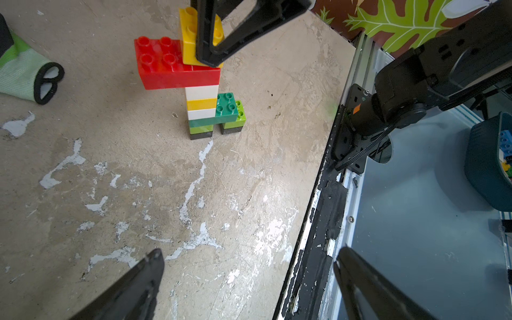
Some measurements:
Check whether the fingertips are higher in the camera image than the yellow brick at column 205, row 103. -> no
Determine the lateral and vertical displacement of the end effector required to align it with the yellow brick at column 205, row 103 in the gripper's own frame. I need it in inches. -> 2.0 in to the left and 1.9 in up
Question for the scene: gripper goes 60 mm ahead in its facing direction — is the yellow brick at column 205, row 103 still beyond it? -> yes
